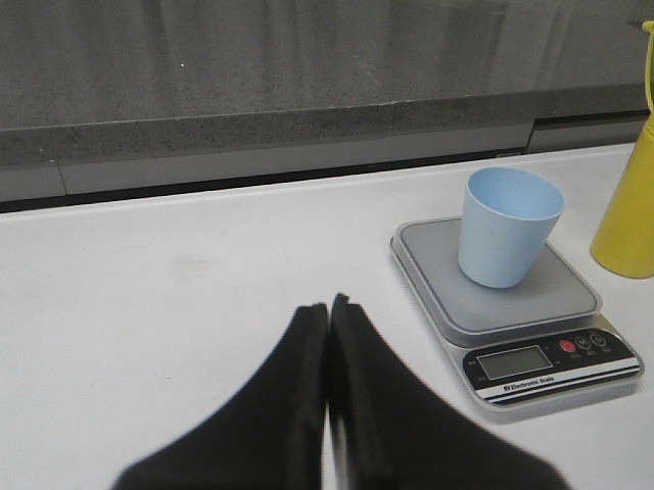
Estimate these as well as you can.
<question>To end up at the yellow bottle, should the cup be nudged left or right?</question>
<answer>Right.</answer>
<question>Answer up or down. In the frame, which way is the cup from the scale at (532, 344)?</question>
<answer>Up.</answer>
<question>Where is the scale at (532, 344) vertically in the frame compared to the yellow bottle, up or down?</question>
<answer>Down.</answer>
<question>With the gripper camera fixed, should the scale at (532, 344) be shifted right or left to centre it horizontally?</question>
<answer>Left.</answer>
